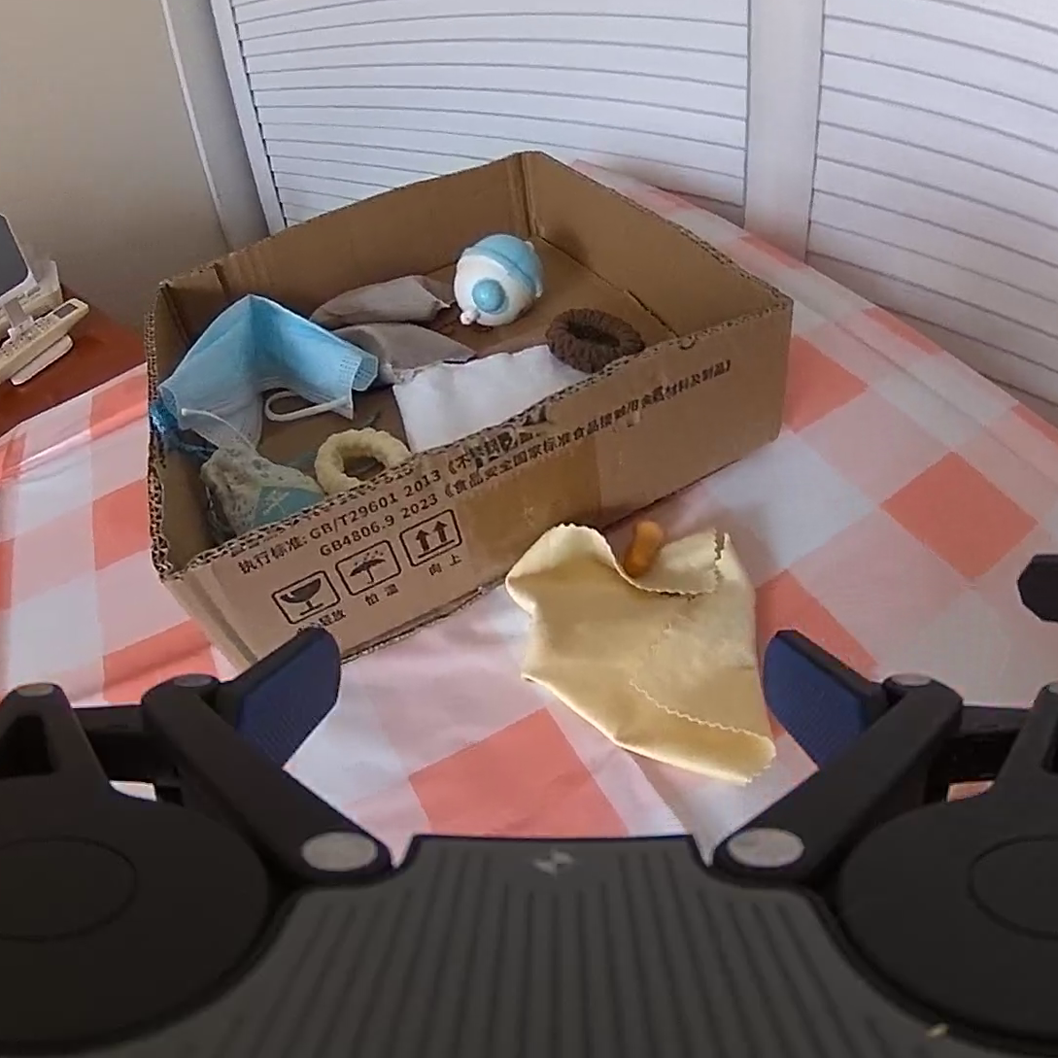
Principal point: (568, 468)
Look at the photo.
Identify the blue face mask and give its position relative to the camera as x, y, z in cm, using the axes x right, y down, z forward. (-15.0, -6.2, 34.8)
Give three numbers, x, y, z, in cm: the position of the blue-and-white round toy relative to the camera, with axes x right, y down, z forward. (-2.9, -9.9, 36.7)
